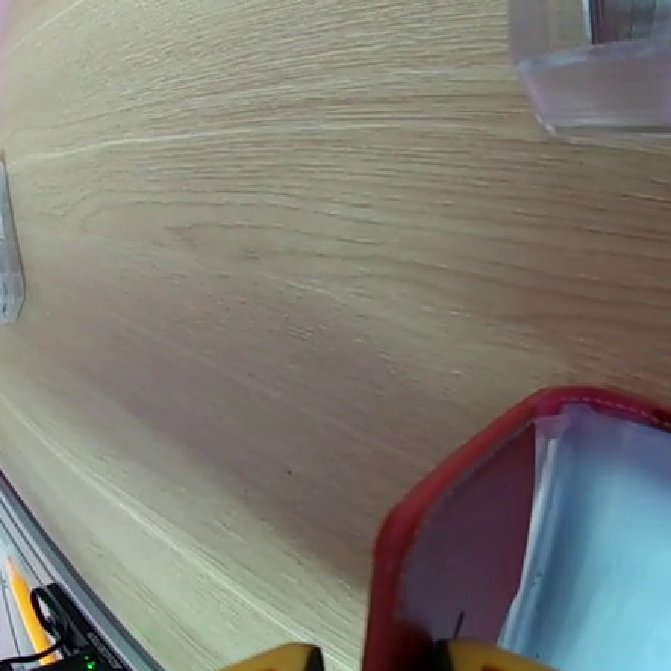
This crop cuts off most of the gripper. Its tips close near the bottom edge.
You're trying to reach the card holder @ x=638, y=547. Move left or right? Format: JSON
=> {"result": "right"}
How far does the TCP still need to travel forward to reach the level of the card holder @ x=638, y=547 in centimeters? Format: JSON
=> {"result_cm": 3.2}
